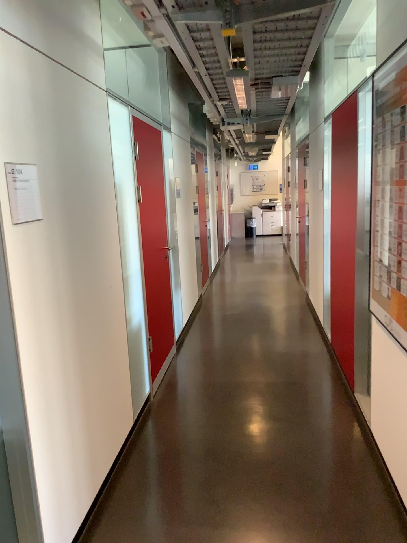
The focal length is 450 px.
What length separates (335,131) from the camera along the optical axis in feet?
11.4

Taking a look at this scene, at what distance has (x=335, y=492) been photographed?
2.33 metres

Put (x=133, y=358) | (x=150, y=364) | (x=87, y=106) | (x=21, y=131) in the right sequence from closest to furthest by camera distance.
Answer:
(x=21, y=131) < (x=87, y=106) < (x=133, y=358) < (x=150, y=364)

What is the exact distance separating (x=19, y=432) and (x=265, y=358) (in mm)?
2803

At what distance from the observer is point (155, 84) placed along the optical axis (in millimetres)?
4520

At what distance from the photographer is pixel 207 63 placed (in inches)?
108

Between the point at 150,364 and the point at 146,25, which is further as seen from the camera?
the point at 150,364

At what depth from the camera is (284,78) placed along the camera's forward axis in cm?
311

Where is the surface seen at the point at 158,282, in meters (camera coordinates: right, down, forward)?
(-0.37, 0.14, 3.80)

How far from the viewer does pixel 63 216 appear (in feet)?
6.52

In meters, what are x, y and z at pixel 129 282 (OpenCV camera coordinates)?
(-0.48, 0.11, 2.95)

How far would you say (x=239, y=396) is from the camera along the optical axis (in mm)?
3424

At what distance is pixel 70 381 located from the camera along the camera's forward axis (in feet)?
6.66

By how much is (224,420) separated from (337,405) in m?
0.83

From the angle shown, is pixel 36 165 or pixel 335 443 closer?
pixel 36 165

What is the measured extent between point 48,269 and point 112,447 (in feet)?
4.23

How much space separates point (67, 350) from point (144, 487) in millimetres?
964

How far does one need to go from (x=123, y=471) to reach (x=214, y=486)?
0.55 meters

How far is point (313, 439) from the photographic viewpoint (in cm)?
281

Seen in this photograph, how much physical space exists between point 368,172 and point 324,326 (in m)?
2.43

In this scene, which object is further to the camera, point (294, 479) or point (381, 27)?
point (294, 479)

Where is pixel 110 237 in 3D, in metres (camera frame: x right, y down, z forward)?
(-0.54, -0.16, 2.63)

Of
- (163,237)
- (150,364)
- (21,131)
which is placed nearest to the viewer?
(21,131)
